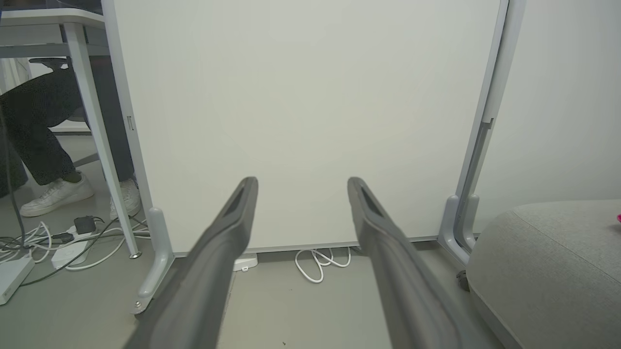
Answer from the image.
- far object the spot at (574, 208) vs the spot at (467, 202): spot at (467, 202)
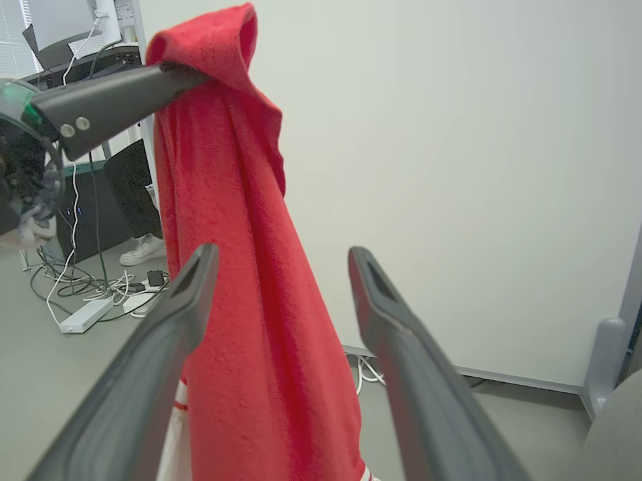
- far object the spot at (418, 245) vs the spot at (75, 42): spot at (75, 42)
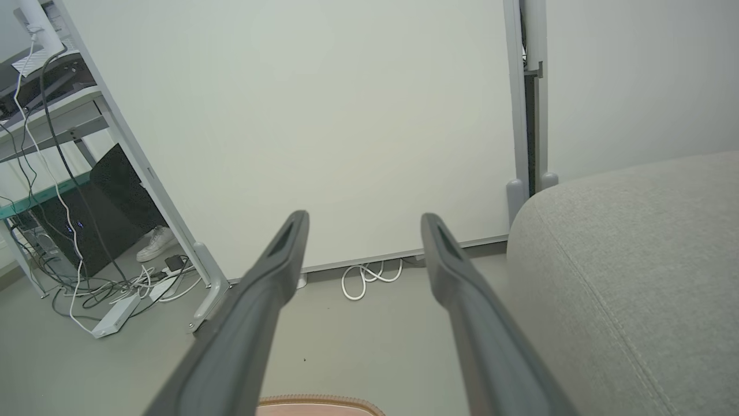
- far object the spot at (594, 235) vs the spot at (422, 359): spot at (422, 359)
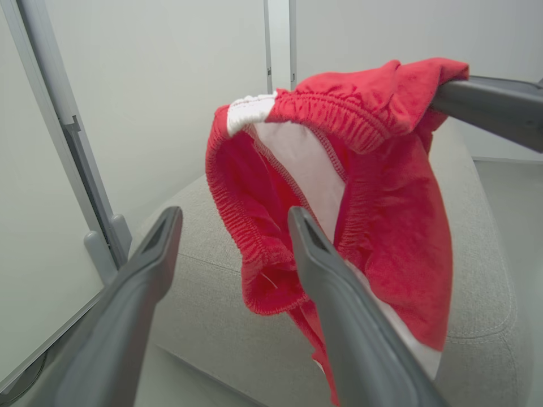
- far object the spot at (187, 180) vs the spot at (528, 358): spot at (187, 180)
